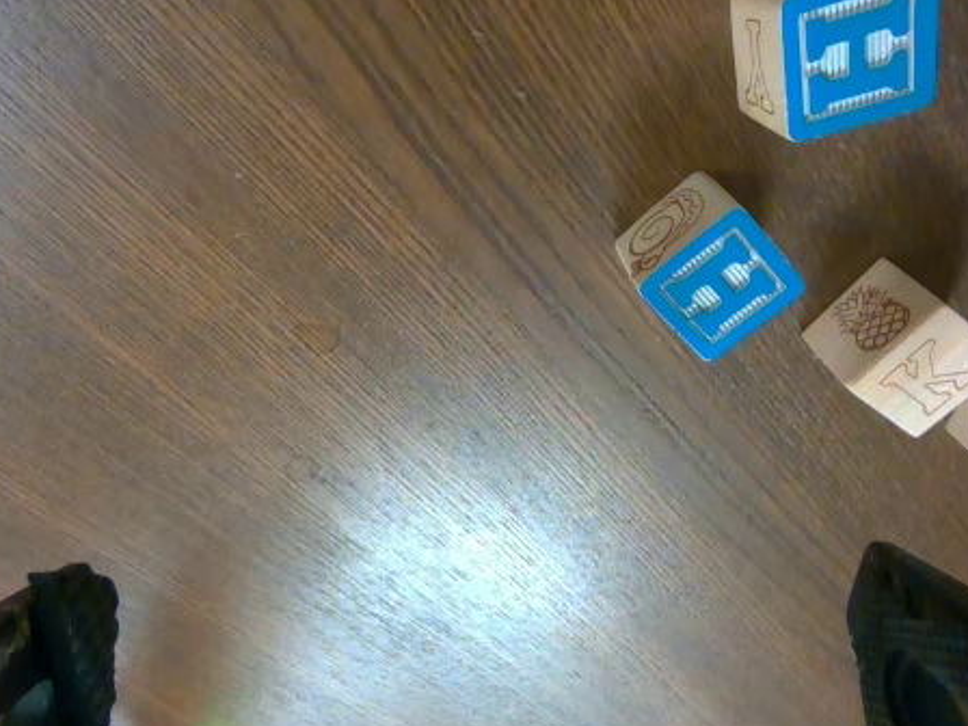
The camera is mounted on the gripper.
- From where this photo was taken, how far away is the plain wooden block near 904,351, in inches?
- About 7 inches.
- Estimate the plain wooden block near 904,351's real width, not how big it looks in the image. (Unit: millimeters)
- I'd say 40 millimeters.
